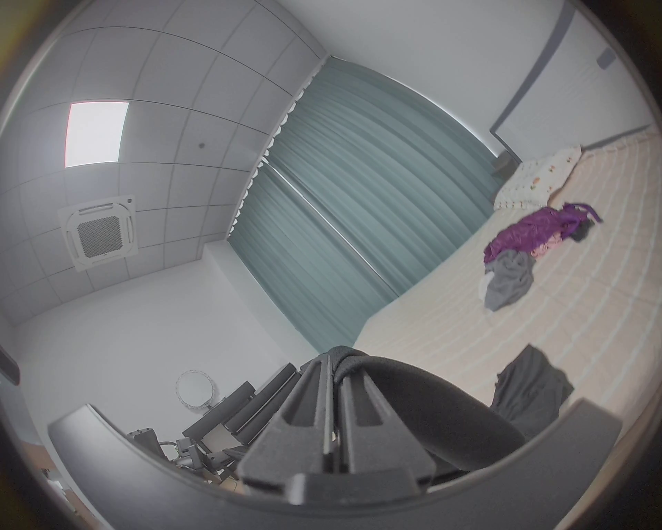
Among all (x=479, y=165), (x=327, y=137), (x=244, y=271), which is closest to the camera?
(x=479, y=165)

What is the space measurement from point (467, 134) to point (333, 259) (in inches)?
76.58

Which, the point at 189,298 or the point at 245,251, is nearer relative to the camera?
the point at 189,298

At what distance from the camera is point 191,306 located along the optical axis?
2239mm

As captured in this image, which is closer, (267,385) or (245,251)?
(267,385)

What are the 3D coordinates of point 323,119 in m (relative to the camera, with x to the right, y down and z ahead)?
(-0.078, -1.682, 1.717)

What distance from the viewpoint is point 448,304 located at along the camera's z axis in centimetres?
75.0

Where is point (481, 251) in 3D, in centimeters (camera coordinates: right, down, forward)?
(86.7, -8.0, 83.6)

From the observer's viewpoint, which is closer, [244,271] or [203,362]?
[203,362]

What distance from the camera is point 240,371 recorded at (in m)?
2.104

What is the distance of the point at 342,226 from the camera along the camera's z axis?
195.9 centimetres

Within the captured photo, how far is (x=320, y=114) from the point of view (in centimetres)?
171.3

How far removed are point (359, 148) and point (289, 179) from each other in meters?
0.950

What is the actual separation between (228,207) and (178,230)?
835mm

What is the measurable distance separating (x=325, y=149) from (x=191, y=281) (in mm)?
2797

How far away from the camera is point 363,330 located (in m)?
1.573

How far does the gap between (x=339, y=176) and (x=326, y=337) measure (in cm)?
213.7

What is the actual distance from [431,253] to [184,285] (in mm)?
3433

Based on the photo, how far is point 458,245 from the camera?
4.825ft

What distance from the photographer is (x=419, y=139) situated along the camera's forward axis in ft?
4.510

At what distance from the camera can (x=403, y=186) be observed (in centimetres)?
156.9

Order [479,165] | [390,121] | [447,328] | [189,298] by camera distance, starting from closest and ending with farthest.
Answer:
[447,328] → [479,165] → [390,121] → [189,298]

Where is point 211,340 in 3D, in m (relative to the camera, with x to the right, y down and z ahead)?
(-1.699, 1.064, 2.142)
